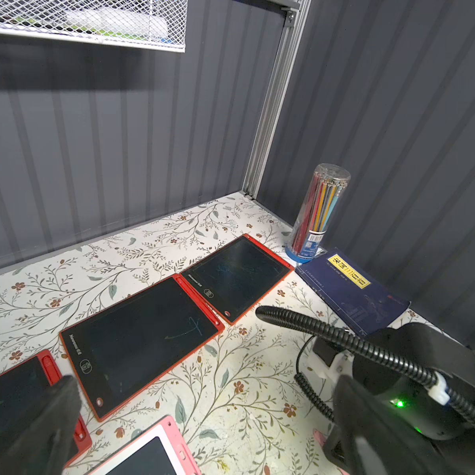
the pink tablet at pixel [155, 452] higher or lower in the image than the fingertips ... lower
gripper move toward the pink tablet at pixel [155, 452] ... left by 2.2 inches, down by 10.4 inches, forward by 4.3 inches
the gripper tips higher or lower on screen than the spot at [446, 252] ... lower
